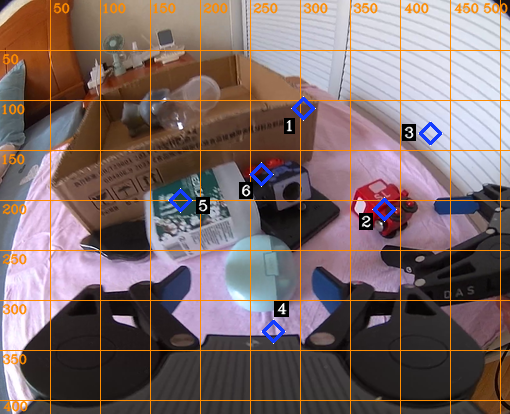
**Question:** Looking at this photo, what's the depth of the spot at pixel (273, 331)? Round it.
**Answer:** approximately 6 inches

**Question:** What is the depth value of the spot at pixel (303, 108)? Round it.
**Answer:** approximately 8 inches

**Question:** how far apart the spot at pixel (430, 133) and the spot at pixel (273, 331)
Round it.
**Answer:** approximately 19 inches

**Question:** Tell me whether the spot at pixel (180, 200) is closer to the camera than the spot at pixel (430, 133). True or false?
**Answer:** true

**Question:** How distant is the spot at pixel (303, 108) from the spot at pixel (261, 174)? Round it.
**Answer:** approximately 3 inches

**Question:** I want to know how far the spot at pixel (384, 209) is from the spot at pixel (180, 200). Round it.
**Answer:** approximately 7 inches

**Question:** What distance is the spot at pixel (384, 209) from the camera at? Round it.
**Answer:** approximately 7 inches

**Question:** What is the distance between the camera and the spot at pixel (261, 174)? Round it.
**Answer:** approximately 8 inches

